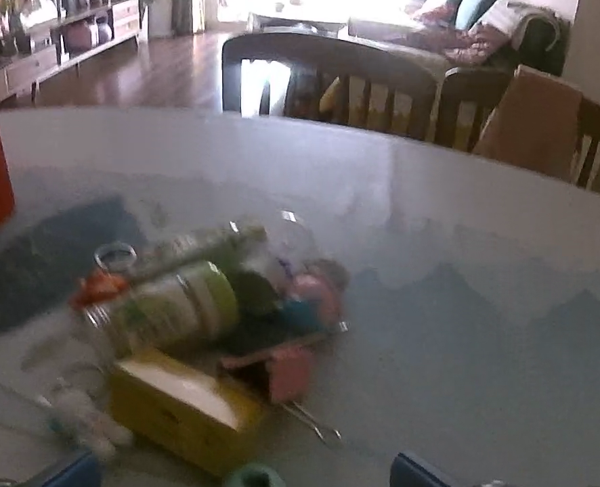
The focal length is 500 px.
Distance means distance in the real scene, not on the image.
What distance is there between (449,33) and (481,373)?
2064 mm

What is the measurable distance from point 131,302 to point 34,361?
0.272 feet

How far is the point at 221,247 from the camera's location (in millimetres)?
318

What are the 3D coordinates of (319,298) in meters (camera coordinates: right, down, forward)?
(0.012, 0.033, 0.302)

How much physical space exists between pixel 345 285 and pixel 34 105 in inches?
125.92

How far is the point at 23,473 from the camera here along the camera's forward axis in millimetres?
213

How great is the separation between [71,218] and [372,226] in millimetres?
261

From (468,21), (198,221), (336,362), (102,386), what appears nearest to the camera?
(102,386)

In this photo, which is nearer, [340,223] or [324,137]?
[340,223]

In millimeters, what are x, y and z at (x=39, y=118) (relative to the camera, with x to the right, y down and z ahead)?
(-348, -187, 622)

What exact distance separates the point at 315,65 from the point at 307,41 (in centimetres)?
5.5

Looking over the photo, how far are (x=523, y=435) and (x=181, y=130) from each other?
482 mm

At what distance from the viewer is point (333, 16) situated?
3.249m

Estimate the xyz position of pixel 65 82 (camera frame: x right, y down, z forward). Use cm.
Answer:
(-164.9, -125.0, 330.9)

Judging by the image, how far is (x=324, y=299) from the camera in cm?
30.5

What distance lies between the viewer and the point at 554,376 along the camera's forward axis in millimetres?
312

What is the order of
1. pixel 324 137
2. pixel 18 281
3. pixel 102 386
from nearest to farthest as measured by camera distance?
pixel 102 386
pixel 18 281
pixel 324 137

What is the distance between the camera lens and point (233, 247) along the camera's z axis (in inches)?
12.64

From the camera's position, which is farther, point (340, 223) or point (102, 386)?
point (340, 223)

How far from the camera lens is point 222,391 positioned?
23.4 centimetres

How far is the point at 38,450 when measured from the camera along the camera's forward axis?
0.743 feet

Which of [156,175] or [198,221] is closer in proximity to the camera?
[198,221]

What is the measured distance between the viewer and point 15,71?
8.667 ft
